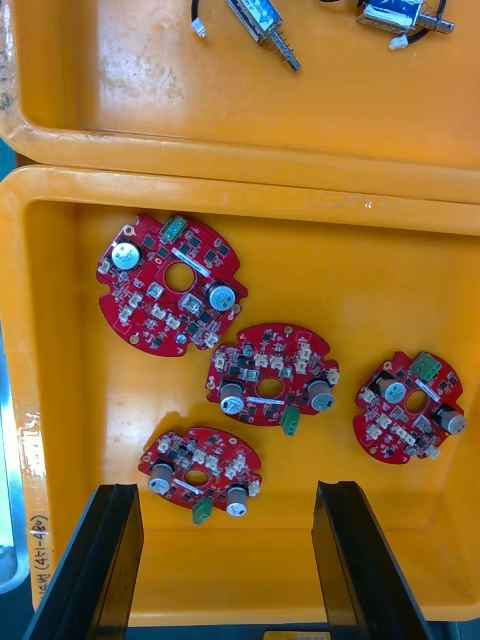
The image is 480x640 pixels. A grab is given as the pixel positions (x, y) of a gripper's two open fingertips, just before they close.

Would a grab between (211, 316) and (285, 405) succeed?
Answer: No

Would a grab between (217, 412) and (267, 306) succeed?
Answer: Yes

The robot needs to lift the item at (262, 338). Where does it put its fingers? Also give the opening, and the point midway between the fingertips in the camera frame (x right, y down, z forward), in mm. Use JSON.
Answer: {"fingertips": [[216, 410], [336, 393]], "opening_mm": 90, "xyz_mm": [34, 68, 291]}

